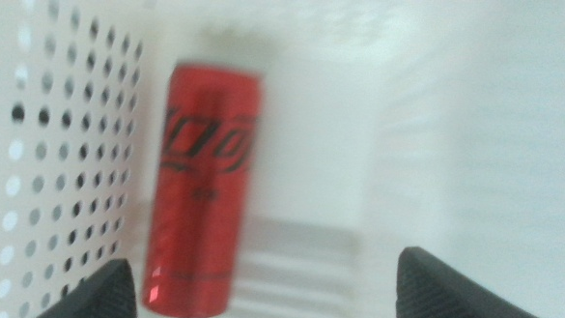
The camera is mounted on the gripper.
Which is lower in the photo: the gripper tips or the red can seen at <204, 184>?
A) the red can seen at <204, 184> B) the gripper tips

B

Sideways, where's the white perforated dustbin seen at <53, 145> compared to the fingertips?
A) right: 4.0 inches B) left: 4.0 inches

B

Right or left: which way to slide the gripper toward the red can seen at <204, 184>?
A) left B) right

A

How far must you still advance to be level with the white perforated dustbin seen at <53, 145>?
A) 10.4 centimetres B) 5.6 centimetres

A

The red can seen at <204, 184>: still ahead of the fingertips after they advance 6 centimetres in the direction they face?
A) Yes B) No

A

